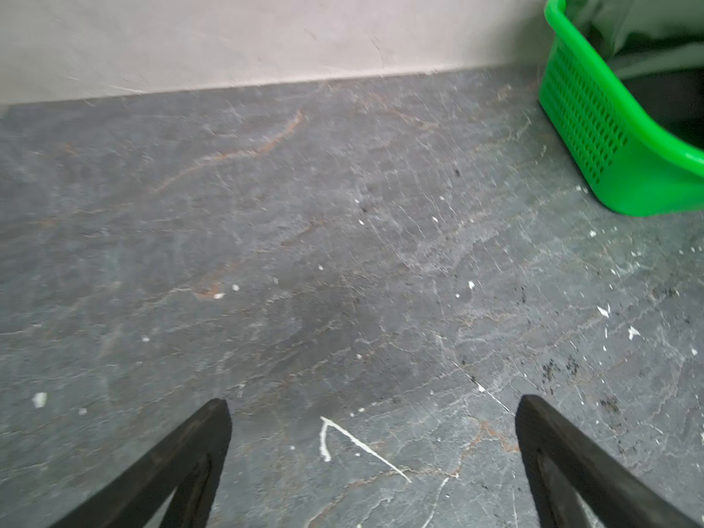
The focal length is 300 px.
> For the spot at 46,477 and the spot at 96,158, whose distance to the camera is larger?
spot at 96,158
> The spot at 181,209 — depth (inches)?
11.8
> What's the z-distance of the spot at 580,254 from the camera (inches)?
10.1
> How far back from the lens is the spot at 442,390 (inches)?
8.5
> Range to the spot at 327,386 (inches)?
8.7
> Can you tell how far the spot at 325,395 is from the camera (inches)?
8.6
